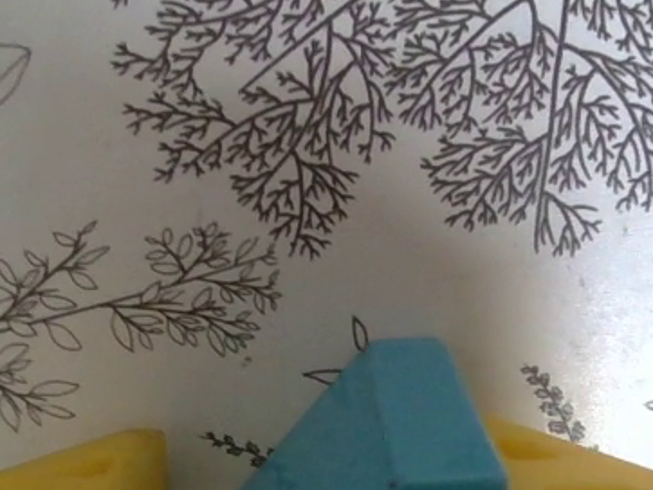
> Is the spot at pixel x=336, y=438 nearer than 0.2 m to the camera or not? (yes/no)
Yes
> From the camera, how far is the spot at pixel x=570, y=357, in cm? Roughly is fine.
9 cm
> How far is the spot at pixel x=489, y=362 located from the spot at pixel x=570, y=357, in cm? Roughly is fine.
1 cm
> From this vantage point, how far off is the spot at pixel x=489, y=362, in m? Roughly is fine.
0.09 m
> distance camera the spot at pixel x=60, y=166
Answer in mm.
86 mm
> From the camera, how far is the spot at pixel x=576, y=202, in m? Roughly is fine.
0.09 m
